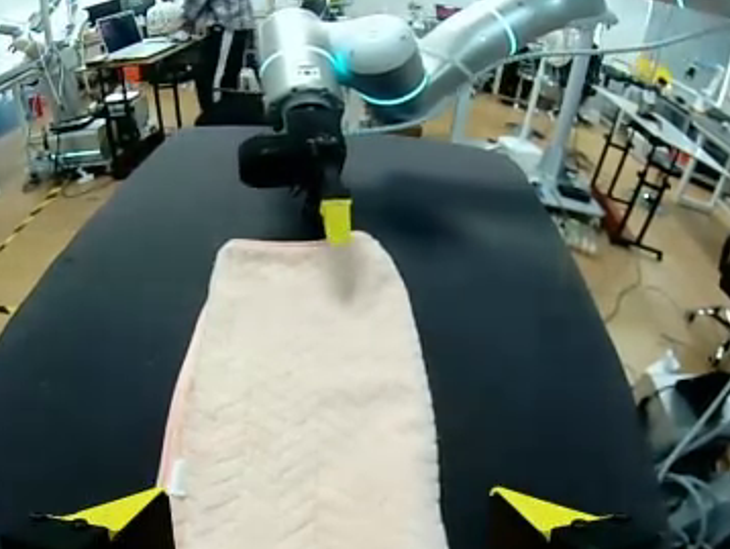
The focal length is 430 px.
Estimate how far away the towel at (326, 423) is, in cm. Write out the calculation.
True size ~ 20.4 cm
Edges: (164, 442), (434, 412)
Size in the image = sqrt((434 - 164)**2 + (442 - 412)**2) = 272 px
Depth = focal length * true size / size in the image = 430 * 20.4 / 272 = 32.2 cm
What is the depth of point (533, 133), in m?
2.827
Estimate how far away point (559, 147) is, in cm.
193.0
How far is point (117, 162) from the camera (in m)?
2.130
